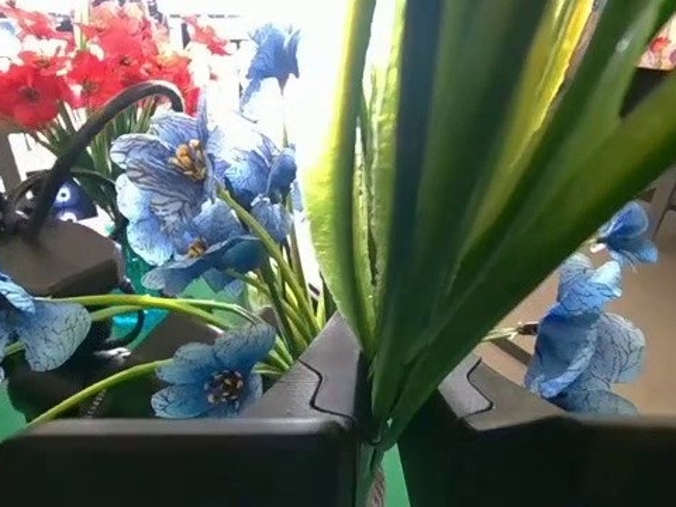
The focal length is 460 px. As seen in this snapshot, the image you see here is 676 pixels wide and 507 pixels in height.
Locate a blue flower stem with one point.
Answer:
(482, 197)

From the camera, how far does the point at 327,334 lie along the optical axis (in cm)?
8.6

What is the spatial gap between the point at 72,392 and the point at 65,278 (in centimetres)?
7.6

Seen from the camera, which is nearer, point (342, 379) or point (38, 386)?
point (342, 379)

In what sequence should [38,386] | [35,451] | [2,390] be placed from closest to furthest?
[35,451] < [38,386] < [2,390]

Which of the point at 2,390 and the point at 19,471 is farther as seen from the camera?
the point at 2,390

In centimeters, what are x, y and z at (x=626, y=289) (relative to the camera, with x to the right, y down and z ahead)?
(135.8, 16.9, 214.0)

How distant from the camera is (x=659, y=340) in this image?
182.2 cm

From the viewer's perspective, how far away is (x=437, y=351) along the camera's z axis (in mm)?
70

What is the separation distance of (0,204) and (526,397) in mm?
318

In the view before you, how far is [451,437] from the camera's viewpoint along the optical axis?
0.203ft

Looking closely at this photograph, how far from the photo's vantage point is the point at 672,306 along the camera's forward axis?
6.669 ft

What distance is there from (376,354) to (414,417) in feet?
0.04

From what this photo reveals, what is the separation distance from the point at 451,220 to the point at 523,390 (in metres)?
0.03

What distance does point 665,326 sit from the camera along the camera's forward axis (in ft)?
6.26

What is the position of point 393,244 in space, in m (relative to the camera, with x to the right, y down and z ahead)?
(0.008, -0.001, 0.067)

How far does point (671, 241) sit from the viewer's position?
8.516ft

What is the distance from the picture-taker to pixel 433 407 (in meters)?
0.07
